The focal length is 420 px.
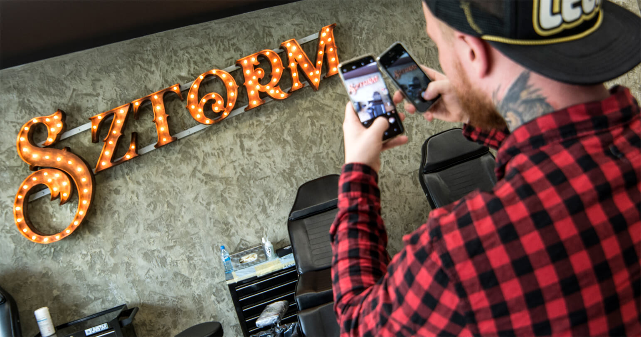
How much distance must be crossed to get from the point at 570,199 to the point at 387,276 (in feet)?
0.92

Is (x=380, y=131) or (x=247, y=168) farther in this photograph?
(x=247, y=168)

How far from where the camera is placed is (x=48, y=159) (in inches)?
133

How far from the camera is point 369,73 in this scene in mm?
1116

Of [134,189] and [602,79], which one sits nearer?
[602,79]

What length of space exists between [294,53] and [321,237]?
166 centimetres

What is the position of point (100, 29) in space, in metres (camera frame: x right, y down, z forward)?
(-1.69, -1.07, 3.21)

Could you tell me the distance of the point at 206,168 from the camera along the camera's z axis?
3748 millimetres

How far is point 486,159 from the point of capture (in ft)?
10.2

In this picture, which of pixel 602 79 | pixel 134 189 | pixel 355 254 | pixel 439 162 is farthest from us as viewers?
pixel 134 189

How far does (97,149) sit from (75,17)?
115 centimetres

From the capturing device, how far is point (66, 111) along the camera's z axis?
3.54 metres

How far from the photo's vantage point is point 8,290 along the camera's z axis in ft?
11.5

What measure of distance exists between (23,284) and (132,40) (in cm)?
225

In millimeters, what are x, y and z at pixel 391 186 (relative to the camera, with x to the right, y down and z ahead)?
(687, 170, 4035)

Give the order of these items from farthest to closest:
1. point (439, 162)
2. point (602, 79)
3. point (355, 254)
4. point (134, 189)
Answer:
1. point (134, 189)
2. point (439, 162)
3. point (355, 254)
4. point (602, 79)

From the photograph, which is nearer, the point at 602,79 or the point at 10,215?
the point at 602,79

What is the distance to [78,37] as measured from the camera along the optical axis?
3.24m

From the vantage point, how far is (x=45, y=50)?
3303 millimetres

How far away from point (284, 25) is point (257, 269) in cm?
219

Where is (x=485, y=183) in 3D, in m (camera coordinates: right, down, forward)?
(1.19, 0.11, 3.02)

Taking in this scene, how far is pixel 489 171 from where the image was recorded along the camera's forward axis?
306 centimetres

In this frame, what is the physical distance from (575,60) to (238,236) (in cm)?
350
